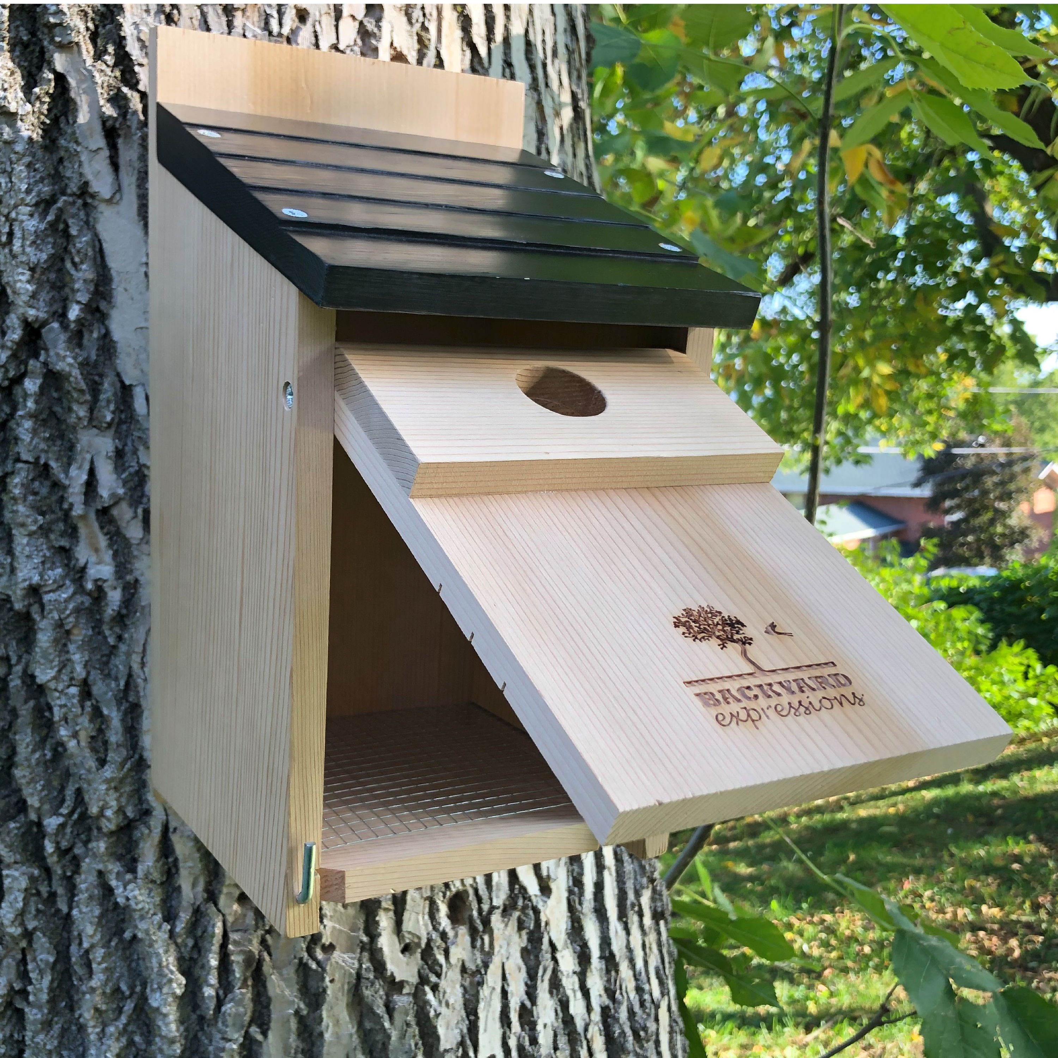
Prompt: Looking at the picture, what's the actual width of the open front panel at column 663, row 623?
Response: 14.1 cm

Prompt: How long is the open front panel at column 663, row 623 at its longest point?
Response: 24.5 cm

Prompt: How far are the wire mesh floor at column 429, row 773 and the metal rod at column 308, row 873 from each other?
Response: 10.8 cm

